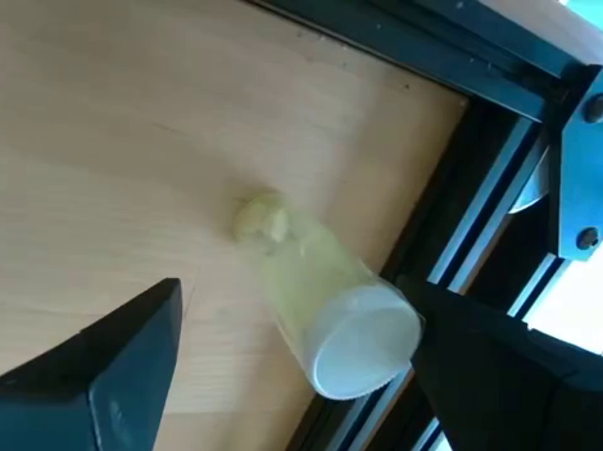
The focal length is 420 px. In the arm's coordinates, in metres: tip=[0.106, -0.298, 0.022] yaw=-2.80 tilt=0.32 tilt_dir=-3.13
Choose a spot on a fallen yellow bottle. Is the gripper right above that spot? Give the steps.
Fallen yellow bottle: pixel (323, 301)
Spot straight below the gripper: (290, 299)
Offset right in the image ≈ -0.001 m
Offset up in the image ≈ 0.013 m
Image right, in the arm's axes = (cos(yaw), sin(yaw)) = (cos(-2.80), sin(-2.80)) = (-0.942, -0.335)
Image up, in the arm's axes = (-sin(yaw), cos(yaw)) = (0.335, -0.942)
Move = offset right · image right + offset up · image up = -0.001 · (-0.942, -0.335) + 0.013 · (0.335, -0.942) = (0.005, -0.012) m
New position = tip + move = (0.106, -0.298) + (0.005, -0.012) = (0.111, -0.310) m
Length of the move = √(0.005² + (-0.012)²) = 0.013 m
Lined up (within 0.02 m)? 0.013 < 0.02, so yes
